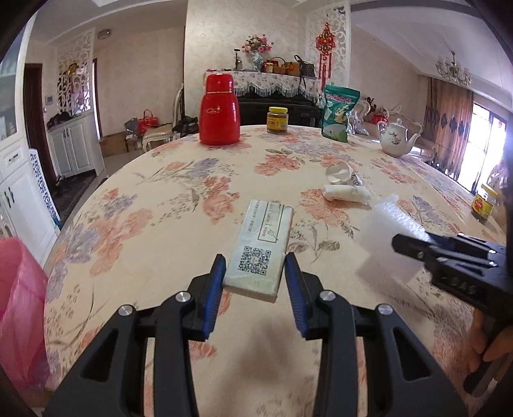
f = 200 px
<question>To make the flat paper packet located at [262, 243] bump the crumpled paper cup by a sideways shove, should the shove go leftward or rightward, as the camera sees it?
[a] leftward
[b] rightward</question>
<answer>[b] rightward</answer>
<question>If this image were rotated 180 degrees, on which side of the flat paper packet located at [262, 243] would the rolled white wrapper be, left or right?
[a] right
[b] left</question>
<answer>[b] left</answer>
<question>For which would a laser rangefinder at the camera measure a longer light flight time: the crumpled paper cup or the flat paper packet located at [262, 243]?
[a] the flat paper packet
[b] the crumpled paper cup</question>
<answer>[b] the crumpled paper cup</answer>
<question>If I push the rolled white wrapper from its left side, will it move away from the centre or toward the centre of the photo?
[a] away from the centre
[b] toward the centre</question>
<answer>[a] away from the centre</answer>
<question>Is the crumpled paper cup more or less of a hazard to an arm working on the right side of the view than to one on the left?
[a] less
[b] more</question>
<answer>[b] more</answer>
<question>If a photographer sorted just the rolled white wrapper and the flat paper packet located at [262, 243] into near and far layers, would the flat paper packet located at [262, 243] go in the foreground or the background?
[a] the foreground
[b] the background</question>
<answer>[a] the foreground</answer>
